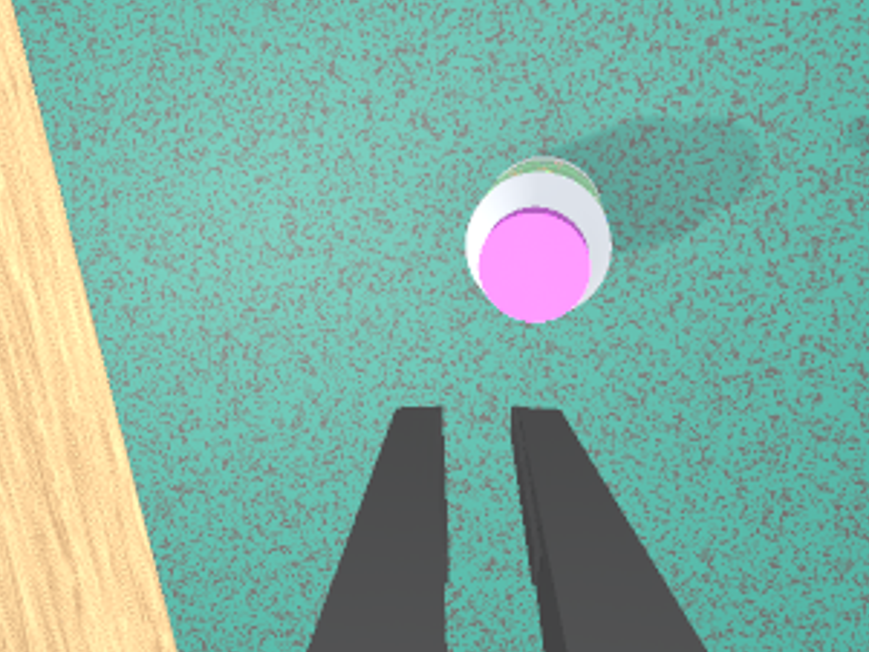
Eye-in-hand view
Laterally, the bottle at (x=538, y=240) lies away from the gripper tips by 0.02 m to the right.
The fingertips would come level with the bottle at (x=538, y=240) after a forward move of 0.09 m.
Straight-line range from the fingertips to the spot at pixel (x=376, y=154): 0.21 m.
